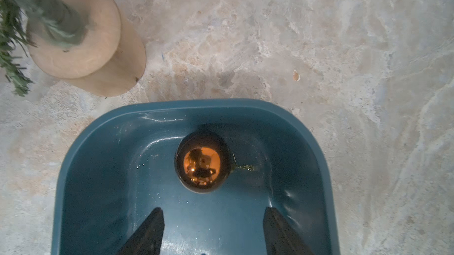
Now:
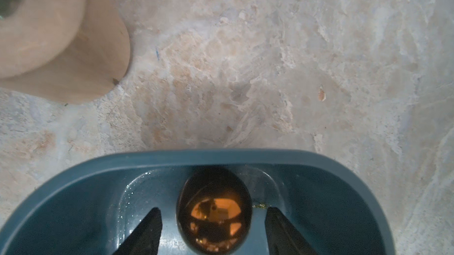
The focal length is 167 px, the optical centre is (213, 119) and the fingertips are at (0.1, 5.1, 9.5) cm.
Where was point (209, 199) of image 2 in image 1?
[198, 147]
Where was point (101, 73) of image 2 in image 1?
[128, 73]
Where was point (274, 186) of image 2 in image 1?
[256, 150]
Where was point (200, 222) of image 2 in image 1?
[191, 165]
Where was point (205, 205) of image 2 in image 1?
[194, 153]
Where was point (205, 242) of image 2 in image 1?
[196, 179]
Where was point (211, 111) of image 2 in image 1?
[203, 95]
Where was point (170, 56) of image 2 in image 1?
[172, 58]
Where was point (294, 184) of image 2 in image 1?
[269, 144]
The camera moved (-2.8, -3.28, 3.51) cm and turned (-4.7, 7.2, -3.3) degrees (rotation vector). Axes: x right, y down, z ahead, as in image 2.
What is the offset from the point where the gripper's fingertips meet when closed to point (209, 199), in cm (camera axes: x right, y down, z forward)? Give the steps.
Match in image 1: (198, 147)
Lens distortion: small
Without the rotation = (198, 147) rotated by (4.7, -7.2, 3.3) degrees = (176, 132)
Disparity in y = 132 − 199 = -67 px
Pixels from centre = 132 − 119 = 13 px
Depth = (focal length × move down − pixels from centre × move ahead) / disparity = (167 × (-3.28) − 13 × 3.51) / (-67) = (-547.76 − 45.63) / (-67) = -593.39 / (-67) = 8.9 cm
Right of the camera ≈ -0.2 cm
Down from the camera ≈ 3.9 cm
From the fingertips = (right, down, depth) − fingertips = (-0.2, 3.9, 8.9) − (0.1, 5.1, 9.5) = (-0.3, -1.2, -0.6) cm
Is that point where the fingertips would close? maybe
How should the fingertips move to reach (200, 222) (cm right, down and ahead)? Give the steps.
Match in image 1: (191, 165)
Lens distortion: small
Without the rotation = (191, 165) rotated by (4.7, -7.2, 3.3) degrees = (168, 150)
Disparity in y = 150 − 222 = -72 px
Pixels from centre = 150 − 119 = 31 px
Depth = (focal length × move down − pixels from centre × move ahead) / disparity = (167 × (-3.28) − 31 × 3.51) / (-72) = (-547.76 − 108.81) / (-72) = -656.57 / (-72) = 9.1 cm
Right of the camera ≈ -0.7 cm
Down from the camera ≈ 5.3 cm
From the fingertips = (right, down, depth) − fingertips = (-0.7, 5.3, 9.1) − (0.1, 5.1, 9.5) = (-0.8, 0.2, -0.4) cm
Is that point where the fingertips would close? yes
